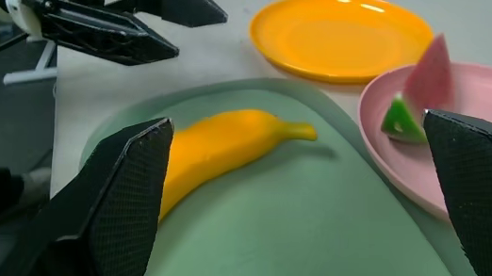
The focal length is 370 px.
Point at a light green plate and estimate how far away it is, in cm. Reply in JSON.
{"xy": [299, 240], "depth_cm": 21.6}
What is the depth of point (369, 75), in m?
0.332
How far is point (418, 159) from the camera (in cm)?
26.2
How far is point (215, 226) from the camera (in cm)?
22.4
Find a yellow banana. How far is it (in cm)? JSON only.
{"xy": [221, 143], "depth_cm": 23.9}
